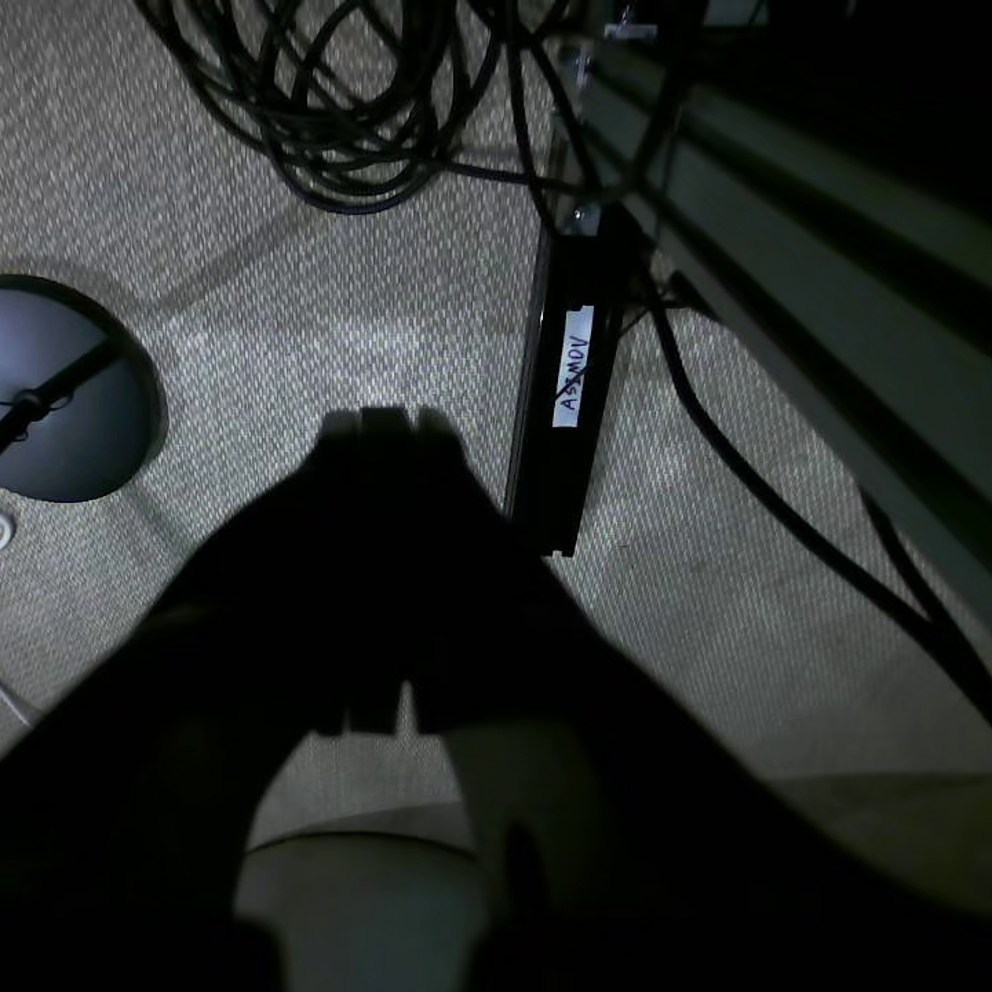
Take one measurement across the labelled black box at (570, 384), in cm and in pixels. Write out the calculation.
True span ≈ 8.0 cm
Opposite edges: (523, 375), (607, 391)
Span in the image = √((607 − 523)² + (391 − 375)²) = 86 px
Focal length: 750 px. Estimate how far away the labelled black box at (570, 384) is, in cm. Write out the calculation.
Depth = focal length × true span ÷ span in the image = 750 × 8.0 ÷ 86 = 69.8 cm
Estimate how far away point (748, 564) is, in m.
0.808
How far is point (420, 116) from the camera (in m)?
0.603
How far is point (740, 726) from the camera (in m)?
0.936
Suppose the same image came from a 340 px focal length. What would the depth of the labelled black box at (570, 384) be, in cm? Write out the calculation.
Depth = focal length × true span ÷ span in the image = 340 × 8.0 ÷ 86 = 31.6 cm
